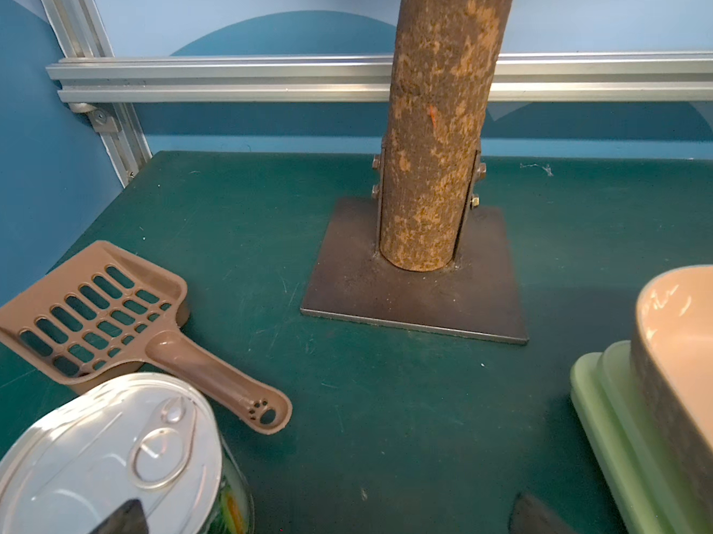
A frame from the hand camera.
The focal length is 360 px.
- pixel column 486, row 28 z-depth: 6.9 in.
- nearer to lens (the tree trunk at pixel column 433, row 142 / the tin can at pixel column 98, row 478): The tin can.
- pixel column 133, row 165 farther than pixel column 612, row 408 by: 9.6 in.
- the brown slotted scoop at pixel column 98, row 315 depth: 8.8 in.
